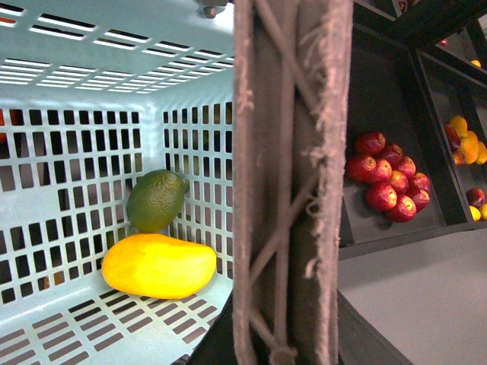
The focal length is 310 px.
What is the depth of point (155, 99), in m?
0.331
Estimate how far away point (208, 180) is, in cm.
30.7
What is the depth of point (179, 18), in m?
0.150
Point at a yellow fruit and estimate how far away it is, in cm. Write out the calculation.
Location: (154, 265)
Endpoints: (106, 255), (211, 276)
Size in the image = √((211 - 106)² + (276 - 255)²) = 107 px
True size ≈ 10.7 cm
Distance = focal length × true size / size in the image = 310 × 10.7 / 107 = 31.0 cm
